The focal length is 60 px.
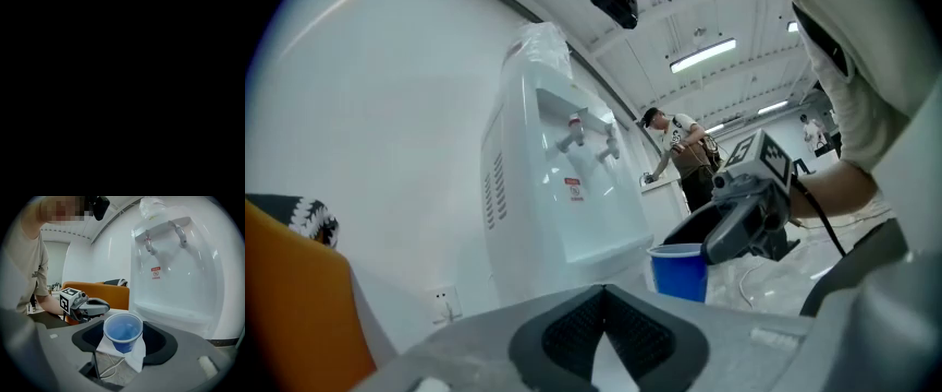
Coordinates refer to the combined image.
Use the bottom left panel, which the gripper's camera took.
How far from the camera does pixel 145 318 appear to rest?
0.174 metres

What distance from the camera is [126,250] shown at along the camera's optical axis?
755 mm

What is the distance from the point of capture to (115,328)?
9.7cm

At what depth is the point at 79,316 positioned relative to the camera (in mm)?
171

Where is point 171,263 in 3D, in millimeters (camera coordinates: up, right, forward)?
(91, 148, 133)

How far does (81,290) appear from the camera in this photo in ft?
1.197

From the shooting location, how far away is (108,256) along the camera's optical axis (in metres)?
1.127

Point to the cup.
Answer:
(123, 333)

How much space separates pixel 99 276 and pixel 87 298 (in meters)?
1.377

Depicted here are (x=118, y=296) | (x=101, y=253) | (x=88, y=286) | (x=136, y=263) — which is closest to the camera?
(x=136, y=263)

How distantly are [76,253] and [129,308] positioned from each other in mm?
3035

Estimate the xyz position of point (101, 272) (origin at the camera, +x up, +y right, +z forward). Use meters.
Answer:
(0.523, -0.519, 1.324)

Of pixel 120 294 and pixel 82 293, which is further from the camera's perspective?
pixel 120 294

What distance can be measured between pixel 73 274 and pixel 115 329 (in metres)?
2.660

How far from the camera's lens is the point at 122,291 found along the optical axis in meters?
0.643

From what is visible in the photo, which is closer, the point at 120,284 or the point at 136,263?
the point at 136,263

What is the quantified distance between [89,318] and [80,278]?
248.9cm

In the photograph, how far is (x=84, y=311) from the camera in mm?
167
